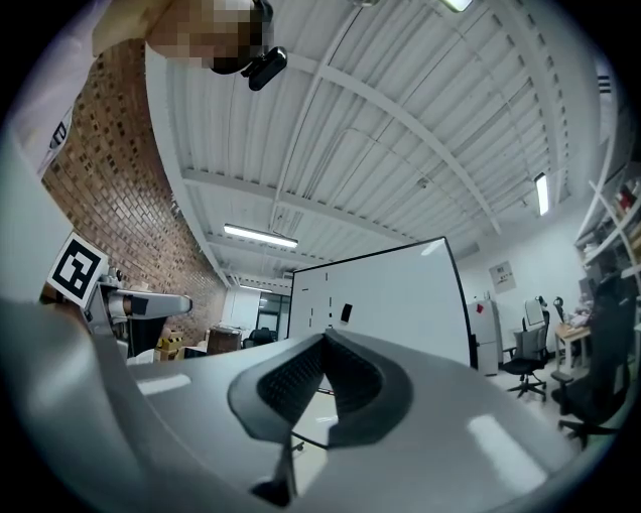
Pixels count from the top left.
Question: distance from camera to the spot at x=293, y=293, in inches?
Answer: about 50.0 inches

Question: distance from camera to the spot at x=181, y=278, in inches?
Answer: about 80.6 inches

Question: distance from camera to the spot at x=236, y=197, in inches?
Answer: about 82.7 inches

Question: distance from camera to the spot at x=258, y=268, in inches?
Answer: about 171.9 inches

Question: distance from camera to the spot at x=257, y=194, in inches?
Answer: about 72.1 inches

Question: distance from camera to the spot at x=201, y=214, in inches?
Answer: about 95.8 inches

